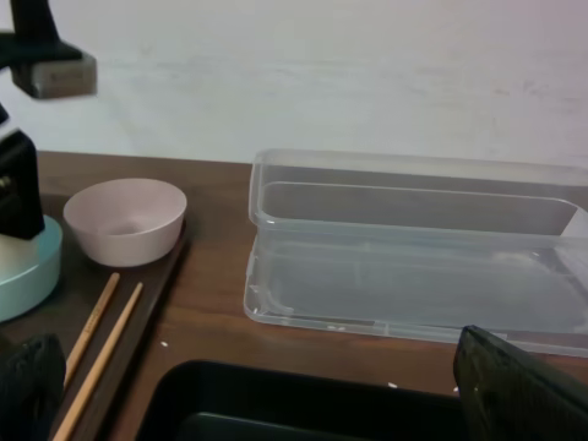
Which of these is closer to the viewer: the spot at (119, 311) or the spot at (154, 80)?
spot at (119, 311)
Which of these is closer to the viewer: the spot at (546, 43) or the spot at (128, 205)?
spot at (128, 205)
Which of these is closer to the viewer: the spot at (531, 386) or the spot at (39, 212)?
spot at (531, 386)
